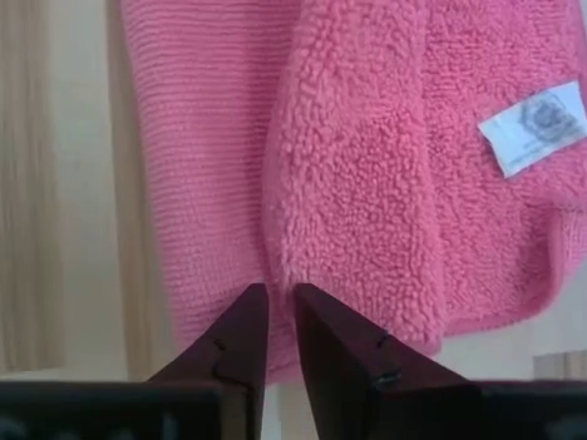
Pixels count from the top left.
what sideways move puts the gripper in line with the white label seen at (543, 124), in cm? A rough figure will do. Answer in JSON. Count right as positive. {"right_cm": 9}
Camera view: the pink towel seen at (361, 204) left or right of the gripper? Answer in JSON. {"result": "right"}
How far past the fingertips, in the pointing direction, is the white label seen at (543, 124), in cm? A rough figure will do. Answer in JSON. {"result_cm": 4}
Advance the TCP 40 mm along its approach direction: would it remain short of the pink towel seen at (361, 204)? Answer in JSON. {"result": false}
